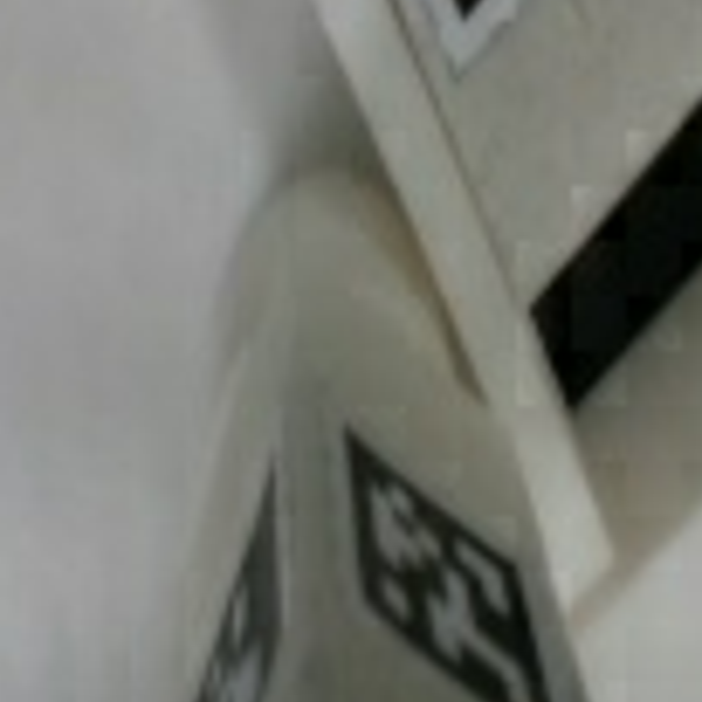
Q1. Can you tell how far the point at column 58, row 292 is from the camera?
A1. Approximately 153 mm.

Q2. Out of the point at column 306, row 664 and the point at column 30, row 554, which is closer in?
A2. The point at column 306, row 664 is closest.

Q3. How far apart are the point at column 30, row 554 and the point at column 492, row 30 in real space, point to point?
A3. About 83 mm apart.

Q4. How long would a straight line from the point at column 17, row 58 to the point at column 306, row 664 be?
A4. Around 85 mm.

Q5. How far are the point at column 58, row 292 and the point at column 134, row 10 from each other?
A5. Just about 25 mm.

